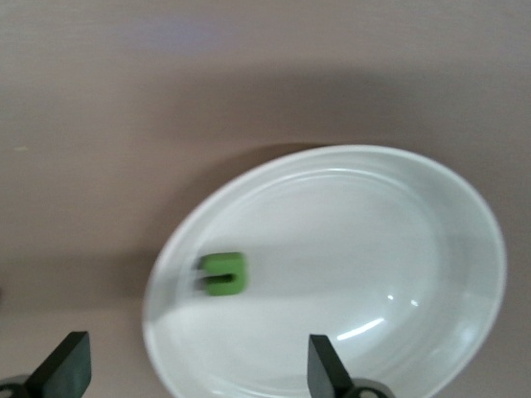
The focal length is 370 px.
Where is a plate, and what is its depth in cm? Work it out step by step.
Location: (372, 248)
Edge pixels: (144, 328), (503, 245)
Apparent size = √((503 - 144)² + (328 - 245)²) = 368 px
Actual size ≈ 19.4 cm
Distance = focal length × actual size / apparent size = 370 × 19.4 / 368 = 19.5 cm
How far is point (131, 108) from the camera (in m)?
0.18
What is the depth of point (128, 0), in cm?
16.0
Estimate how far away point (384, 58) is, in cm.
17.8
